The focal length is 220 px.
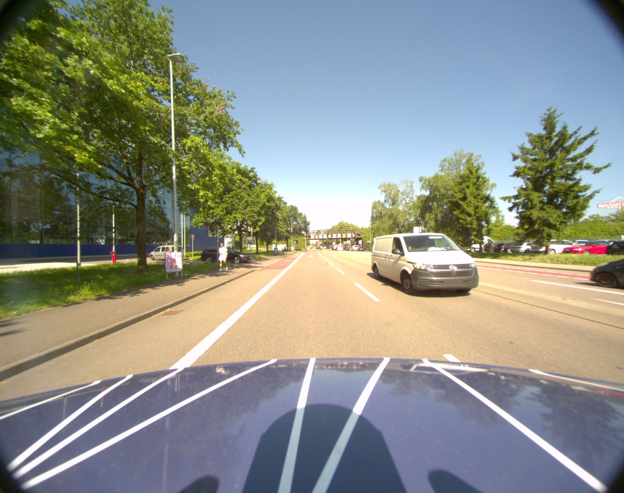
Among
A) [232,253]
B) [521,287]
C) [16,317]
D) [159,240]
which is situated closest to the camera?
[16,317]

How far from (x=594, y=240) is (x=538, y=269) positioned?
52.1 meters

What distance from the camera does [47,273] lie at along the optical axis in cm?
1256

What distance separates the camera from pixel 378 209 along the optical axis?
56972mm

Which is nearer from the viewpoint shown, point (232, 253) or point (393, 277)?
point (393, 277)

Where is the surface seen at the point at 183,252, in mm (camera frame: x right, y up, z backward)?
(-15342, -400, -25856)

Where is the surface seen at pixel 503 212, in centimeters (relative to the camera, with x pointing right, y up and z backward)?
(2744, 528, -3165)

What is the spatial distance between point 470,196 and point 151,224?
32.7 metres

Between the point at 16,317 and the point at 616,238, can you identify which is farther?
the point at 616,238

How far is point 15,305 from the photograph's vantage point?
18.7 feet

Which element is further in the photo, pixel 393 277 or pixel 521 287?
pixel 521 287

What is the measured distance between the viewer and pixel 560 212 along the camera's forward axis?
19.1 m

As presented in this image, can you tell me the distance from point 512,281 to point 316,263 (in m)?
14.1

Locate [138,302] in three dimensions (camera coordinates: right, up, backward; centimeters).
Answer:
(-528, -162, -661)

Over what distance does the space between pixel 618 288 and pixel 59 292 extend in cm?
2083

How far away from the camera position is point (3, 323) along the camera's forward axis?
15.2 ft

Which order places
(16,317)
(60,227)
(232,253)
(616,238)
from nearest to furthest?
(16,317), (232,253), (60,227), (616,238)

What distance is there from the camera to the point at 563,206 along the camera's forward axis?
1873 cm

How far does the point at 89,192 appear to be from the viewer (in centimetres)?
1085

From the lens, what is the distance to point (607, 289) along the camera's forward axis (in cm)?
807

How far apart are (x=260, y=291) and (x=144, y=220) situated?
30.3 ft

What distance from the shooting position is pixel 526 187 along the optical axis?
65.6 ft

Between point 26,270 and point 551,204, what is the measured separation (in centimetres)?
4080
